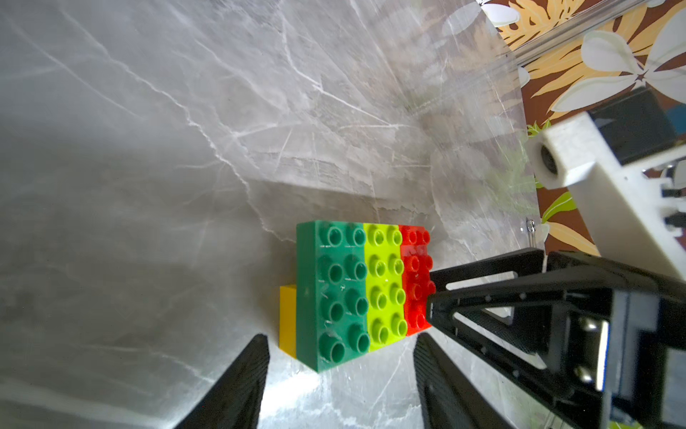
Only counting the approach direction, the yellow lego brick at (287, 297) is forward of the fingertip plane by 3.5cm.
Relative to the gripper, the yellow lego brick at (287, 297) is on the left.
